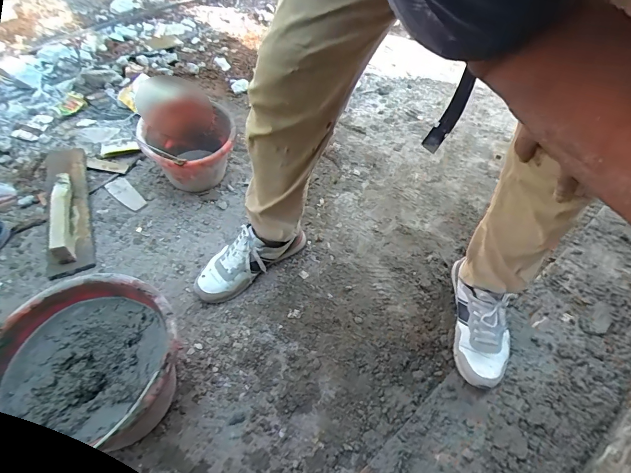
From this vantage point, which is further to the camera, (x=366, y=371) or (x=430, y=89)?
(x=430, y=89)

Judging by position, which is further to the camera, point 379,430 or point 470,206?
point 470,206

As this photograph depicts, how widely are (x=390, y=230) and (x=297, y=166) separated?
0.381 meters

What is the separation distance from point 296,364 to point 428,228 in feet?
1.571

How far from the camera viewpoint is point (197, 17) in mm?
1651

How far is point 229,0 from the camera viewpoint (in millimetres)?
1782

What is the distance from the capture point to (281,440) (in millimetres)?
677

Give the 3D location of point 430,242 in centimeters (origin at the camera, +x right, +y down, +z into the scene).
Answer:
(28.8, 1.5, 93.5)

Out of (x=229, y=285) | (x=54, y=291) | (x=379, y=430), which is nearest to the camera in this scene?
(x=54, y=291)

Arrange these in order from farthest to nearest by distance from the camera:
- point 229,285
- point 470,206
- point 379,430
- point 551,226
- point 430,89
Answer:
point 430,89 > point 470,206 > point 229,285 > point 379,430 > point 551,226

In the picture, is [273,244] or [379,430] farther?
[273,244]

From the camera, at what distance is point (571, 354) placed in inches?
30.78

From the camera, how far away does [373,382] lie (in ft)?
2.458

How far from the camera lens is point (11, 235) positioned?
3.007ft

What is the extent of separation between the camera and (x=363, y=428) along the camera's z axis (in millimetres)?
699

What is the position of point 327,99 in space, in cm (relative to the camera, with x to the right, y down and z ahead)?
(1.8, -20.8, 56.4)

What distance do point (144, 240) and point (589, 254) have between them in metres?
1.120

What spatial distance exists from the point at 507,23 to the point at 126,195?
1.009 meters

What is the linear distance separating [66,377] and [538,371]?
871mm

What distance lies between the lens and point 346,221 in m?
0.970

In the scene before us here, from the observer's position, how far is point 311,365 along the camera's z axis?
29.92 inches

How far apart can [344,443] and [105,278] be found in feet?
1.697

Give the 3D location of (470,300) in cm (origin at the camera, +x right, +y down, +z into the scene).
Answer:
(31.4, 12.9, 75.5)
